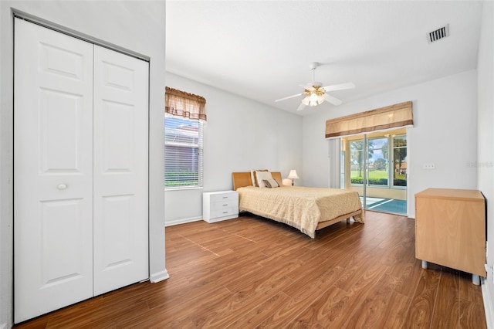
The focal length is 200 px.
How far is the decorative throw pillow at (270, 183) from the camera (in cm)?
464.5
